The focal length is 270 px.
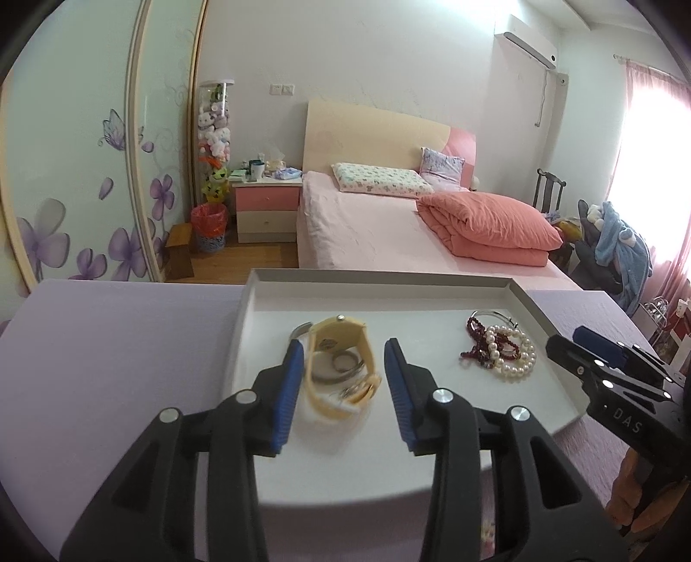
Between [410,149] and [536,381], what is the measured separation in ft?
6.765

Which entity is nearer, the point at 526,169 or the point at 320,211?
the point at 320,211

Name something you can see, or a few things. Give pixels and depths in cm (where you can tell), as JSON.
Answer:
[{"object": "pink nightstand", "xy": [266, 210], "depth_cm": 168.9}, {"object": "shallow white tray", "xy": [376, 291], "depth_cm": 28.0}, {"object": "yellow watch", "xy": [341, 346], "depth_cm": 21.0}, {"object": "pearl bracelet", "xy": [514, 359]}, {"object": "red bin", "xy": [210, 221], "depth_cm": 151.5}, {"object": "pink bed", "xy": [380, 234], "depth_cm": 116.6}]

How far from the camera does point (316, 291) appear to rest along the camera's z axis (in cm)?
26.7

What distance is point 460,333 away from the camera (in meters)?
0.256

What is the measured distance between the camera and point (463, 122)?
186.3cm

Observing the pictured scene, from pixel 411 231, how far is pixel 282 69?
1.507 meters

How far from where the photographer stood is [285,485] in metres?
0.124

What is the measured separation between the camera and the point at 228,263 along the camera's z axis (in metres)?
1.561

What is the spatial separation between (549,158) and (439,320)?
315.3cm

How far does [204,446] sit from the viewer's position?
6.1 centimetres

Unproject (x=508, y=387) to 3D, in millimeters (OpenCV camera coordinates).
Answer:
(154, 99, 201)

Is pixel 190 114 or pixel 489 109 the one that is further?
pixel 489 109

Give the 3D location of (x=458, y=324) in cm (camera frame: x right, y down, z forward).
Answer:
(12.4, 4.6, 26.7)

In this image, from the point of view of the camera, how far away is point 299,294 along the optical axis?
0.864ft

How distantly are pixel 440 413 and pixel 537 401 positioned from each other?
210mm

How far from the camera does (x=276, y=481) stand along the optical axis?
125 millimetres

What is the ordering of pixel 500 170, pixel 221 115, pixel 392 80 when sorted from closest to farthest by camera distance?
pixel 221 115 < pixel 392 80 < pixel 500 170
